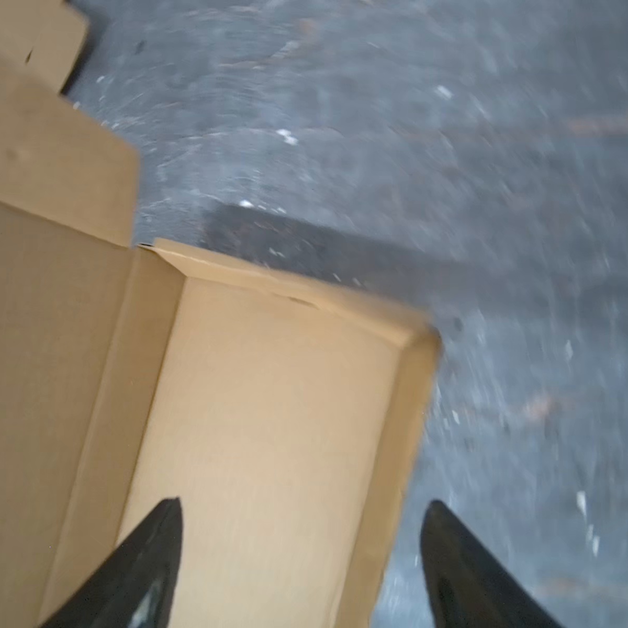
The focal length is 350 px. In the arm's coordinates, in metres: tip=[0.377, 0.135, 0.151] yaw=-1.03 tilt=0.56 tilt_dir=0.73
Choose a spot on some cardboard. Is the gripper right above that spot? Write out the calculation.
Cardboard: pixel (57, 376)
Spot straight below the gripper: (323, 415)
Error right in the image ≈ -0.133 m
Error up in the image ≈ 0.030 m
Image right, in the arm's axes = (cos(yaw), sin(yaw)) = (cos(-1.03), sin(-1.03)) = (0.515, -0.857)
Image up, in the arm's axes = (-sin(yaw), cos(yaw)) = (0.857, 0.515)
Move = error right · image right + error up · image up = -0.133 · (0.515, -0.857) + 0.030 · (0.857, 0.515) = (-0.043, 0.129) m
Target = tip + move = (0.377, 0.135) + (-0.043, 0.129) = (0.334, 0.264) m
Distance to move = √((-0.043)² + 0.129²) = 0.136 m
Lined up (within 0.02 m)? 0.136 ≥ 0.02, so no
